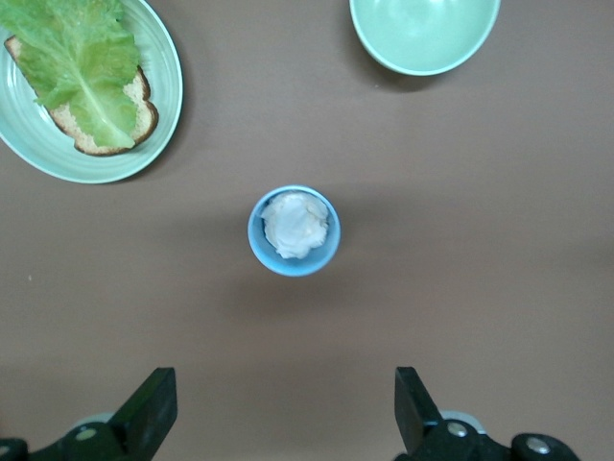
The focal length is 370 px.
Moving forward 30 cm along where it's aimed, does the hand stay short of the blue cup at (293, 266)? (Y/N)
N
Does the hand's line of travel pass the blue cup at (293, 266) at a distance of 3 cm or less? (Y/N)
Y
